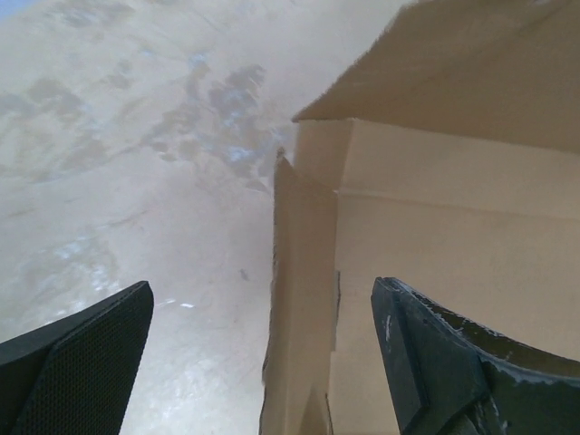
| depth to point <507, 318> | 33.6 centimeters |
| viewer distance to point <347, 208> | 34.5 centimeters |
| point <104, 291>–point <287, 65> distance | 26.1 centimeters |
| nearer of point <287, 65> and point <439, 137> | point <439, 137> |
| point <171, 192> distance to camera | 34.1 centimeters |
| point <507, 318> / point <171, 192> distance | 31.2 centimeters |
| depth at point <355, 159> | 32.7 centimeters |
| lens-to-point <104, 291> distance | 32.1 centimeters |
